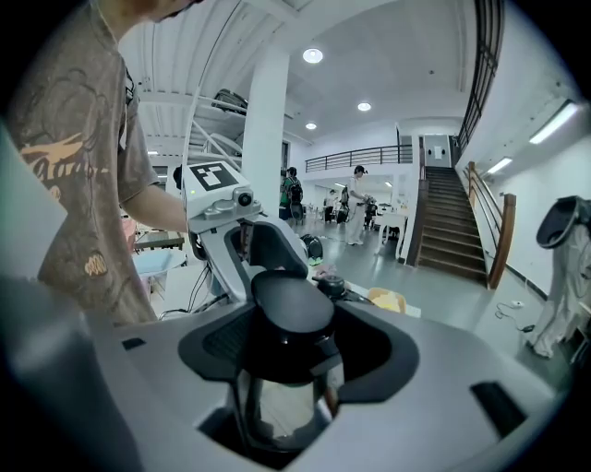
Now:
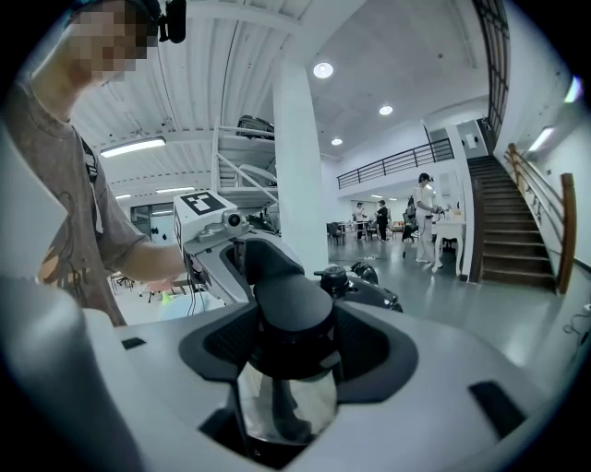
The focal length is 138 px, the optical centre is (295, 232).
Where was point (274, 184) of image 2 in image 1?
[239, 155]
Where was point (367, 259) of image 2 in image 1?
[321, 238]
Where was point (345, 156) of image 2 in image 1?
[317, 141]
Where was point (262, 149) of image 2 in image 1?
[234, 122]
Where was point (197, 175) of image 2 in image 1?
[162, 139]
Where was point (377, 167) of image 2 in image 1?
[344, 157]
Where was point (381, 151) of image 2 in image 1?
[351, 144]
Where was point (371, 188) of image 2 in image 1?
[335, 176]
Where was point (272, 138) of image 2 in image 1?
[244, 114]
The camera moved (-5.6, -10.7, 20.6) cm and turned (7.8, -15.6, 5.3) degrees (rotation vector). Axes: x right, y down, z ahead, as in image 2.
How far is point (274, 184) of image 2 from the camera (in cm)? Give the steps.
Match in image 1: (239, 155)
Lens distortion: too large to triangulate
Estimated depth ≈ 116.3 cm
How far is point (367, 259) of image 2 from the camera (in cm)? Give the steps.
Match in image 1: (321, 238)
Lens distortion: too large to triangulate
Estimated depth ≈ 287.5 cm
